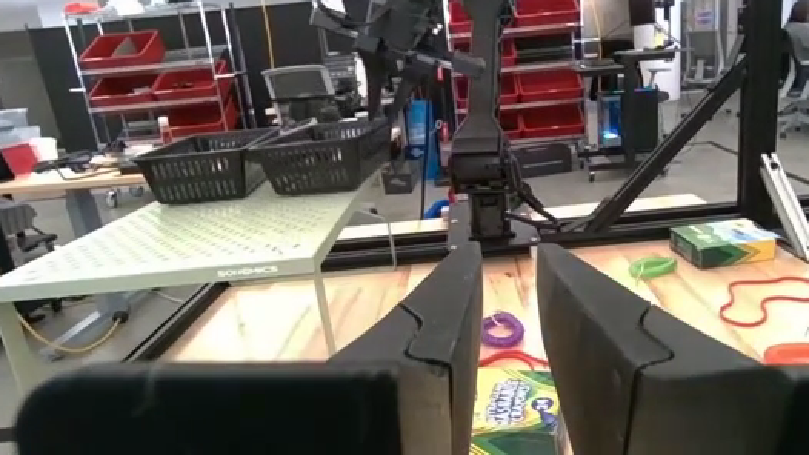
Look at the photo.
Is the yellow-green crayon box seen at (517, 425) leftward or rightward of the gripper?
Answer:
right
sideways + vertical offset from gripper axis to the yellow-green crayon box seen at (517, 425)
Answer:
right by 2.5 cm, down by 21.6 cm
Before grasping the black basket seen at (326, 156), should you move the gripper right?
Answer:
no
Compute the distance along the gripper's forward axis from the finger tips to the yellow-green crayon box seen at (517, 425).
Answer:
16.5 cm
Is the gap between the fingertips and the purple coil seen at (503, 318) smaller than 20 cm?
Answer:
no
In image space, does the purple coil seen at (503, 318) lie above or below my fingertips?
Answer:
below
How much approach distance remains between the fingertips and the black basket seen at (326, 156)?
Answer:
35.7 cm
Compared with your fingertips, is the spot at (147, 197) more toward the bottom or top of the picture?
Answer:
top
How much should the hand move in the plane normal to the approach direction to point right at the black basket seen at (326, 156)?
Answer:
left by 14.3 cm, down by 8.2 cm
